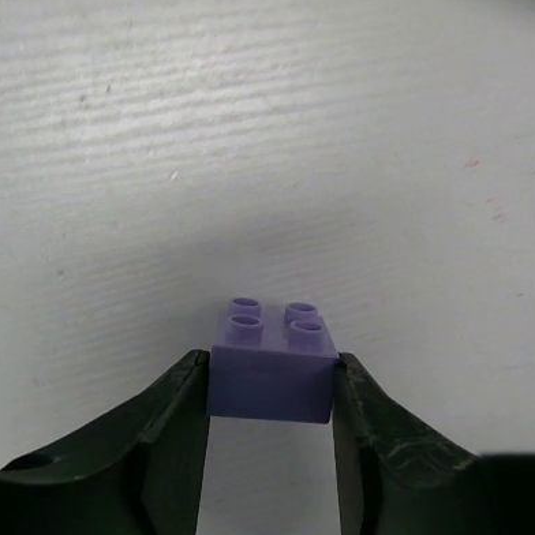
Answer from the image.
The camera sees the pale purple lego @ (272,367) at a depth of 14 cm.
